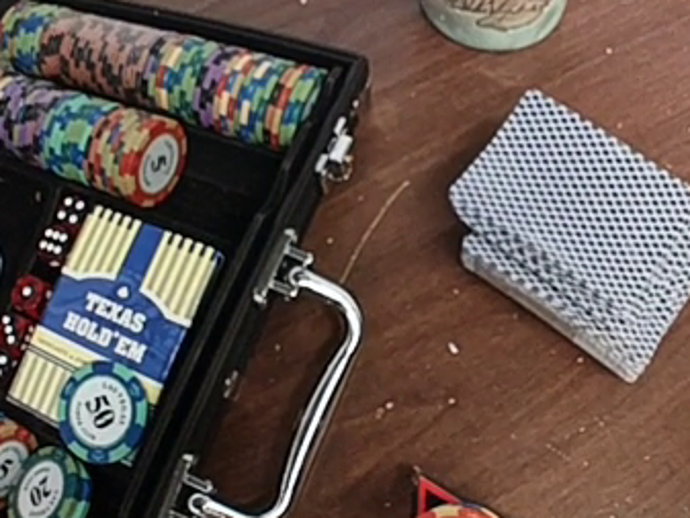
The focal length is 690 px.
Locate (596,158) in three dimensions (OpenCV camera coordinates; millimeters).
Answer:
(102, -41, 264)

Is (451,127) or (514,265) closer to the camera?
(514,265)

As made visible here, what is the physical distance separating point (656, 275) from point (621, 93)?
104 millimetres

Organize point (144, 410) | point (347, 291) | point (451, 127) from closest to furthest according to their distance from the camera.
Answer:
point (144, 410), point (347, 291), point (451, 127)

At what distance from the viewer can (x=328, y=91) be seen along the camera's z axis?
27.8 cm

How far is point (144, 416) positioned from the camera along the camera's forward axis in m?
0.246

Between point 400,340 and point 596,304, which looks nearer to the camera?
point 596,304

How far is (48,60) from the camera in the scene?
30.7 cm

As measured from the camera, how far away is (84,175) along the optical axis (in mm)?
286

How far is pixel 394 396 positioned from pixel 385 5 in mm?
200

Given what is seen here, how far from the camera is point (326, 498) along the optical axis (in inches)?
10.08

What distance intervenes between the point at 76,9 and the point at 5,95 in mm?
68

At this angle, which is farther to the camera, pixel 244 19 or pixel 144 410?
pixel 244 19

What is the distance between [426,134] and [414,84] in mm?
29

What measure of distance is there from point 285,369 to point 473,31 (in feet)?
0.585

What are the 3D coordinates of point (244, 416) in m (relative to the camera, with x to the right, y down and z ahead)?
(-0.041, 0.063, 0.272)

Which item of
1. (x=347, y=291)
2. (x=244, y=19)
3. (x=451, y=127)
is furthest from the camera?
(x=244, y=19)

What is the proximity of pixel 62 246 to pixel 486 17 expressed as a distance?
0.708 feet

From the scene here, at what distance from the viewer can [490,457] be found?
25.4 cm

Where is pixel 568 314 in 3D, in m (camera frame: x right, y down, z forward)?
(0.083, 0.021, 0.246)

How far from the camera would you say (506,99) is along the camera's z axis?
1.021ft

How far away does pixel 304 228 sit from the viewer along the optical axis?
11.47 inches

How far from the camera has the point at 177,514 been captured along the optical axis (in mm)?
233
